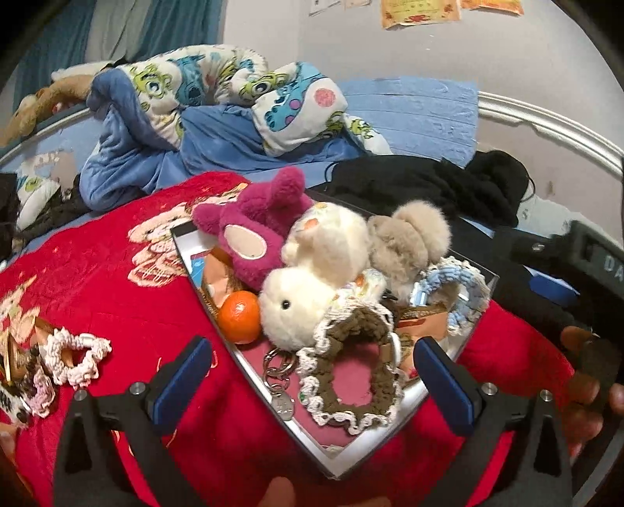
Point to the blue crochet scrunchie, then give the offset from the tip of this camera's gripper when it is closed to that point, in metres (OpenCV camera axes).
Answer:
(452, 288), offset (0.115, -0.017, 0.040)

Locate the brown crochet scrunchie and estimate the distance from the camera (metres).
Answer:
(351, 370), 0.149 metres

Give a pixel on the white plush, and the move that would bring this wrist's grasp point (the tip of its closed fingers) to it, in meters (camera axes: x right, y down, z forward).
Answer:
(312, 300), offset (0.000, -0.015, 0.011)

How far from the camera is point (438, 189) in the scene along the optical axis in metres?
0.34

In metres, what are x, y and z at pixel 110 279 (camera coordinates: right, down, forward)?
(-0.280, 0.017, 0.242)

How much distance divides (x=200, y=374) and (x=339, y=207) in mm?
134

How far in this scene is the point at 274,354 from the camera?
16.0 cm

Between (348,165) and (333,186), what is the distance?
70 mm

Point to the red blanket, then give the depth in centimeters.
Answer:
[116,312], 19.2 centimeters

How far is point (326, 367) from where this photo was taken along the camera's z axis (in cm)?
12.3

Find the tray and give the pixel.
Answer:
(249,362)

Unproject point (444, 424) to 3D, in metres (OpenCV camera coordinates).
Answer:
(0.087, 0.104, 0.113)

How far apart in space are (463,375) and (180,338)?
0.20 m

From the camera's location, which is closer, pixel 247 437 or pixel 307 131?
pixel 247 437

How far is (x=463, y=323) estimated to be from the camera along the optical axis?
14.7 centimetres

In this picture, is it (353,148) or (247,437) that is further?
(353,148)

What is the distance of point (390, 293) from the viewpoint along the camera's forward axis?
0.566 ft

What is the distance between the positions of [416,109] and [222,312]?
3.030 ft

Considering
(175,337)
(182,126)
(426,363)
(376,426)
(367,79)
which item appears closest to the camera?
(426,363)

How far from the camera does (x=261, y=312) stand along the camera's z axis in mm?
152

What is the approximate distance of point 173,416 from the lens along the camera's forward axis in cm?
6.2

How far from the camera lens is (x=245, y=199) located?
241 mm
